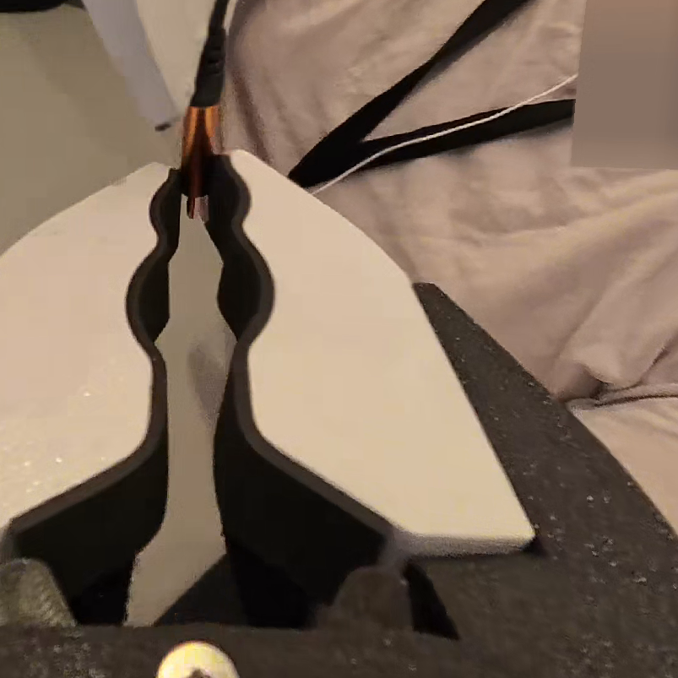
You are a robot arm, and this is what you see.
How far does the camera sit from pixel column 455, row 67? approx. 343mm
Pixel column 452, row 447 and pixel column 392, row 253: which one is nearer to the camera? pixel column 452, row 447
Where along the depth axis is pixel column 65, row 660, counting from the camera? approx. 53mm
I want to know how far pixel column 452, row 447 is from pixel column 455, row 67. approx. 307mm
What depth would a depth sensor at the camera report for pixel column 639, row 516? approx. 77mm
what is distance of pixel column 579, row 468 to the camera approx. 80mm
